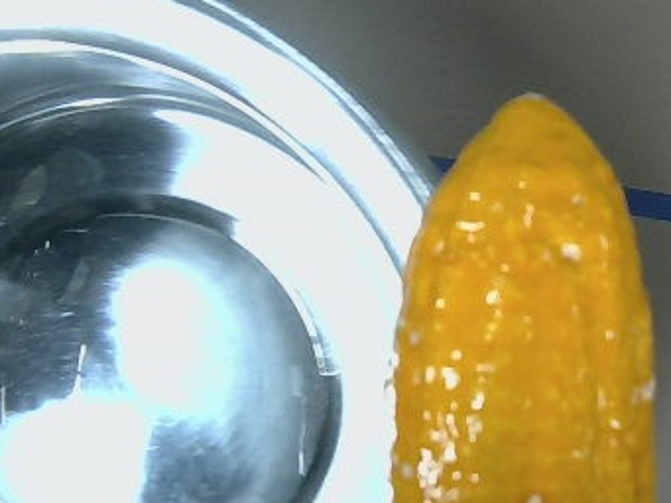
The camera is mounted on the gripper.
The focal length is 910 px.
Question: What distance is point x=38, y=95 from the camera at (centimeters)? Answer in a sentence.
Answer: Point x=38, y=95 is at a depth of 28.0cm.

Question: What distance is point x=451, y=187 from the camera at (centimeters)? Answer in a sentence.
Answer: Point x=451, y=187 is at a depth of 13.8cm.

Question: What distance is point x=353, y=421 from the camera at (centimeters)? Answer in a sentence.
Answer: Point x=353, y=421 is at a depth of 30.9cm.

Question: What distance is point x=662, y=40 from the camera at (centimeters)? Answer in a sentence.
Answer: Point x=662, y=40 is at a depth of 33.0cm.

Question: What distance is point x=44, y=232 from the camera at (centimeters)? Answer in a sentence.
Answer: Point x=44, y=232 is at a depth of 32.2cm.

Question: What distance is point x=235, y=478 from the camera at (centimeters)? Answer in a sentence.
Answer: Point x=235, y=478 is at a depth of 31.8cm.

